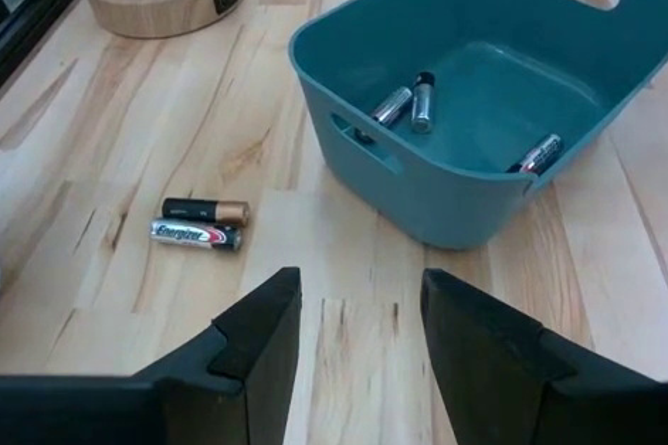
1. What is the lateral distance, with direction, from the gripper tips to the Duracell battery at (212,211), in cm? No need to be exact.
I'd say 7 centimeters left.
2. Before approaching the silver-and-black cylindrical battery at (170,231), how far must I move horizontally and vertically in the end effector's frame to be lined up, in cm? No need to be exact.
It's 9 centimeters left and 4 centimeters down in the gripper's frame.
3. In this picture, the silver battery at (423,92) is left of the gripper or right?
From what I can see, right.
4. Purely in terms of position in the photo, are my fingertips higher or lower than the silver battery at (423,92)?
In the photo, the fingertips appear lower than the silver battery at (423,92).
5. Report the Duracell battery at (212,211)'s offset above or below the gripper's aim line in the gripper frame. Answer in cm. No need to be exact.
For the arm to point straight at the Duracell battery at (212,211), its up/down shift in the gripper's frame is 3 centimeters down.
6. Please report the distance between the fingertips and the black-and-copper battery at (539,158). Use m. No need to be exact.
0.20 meters in a straight line.
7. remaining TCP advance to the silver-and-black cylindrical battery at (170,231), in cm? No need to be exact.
Roughly 14 centimeters.
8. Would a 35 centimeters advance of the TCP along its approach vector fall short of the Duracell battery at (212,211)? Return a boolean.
false
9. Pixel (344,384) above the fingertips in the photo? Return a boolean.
False.
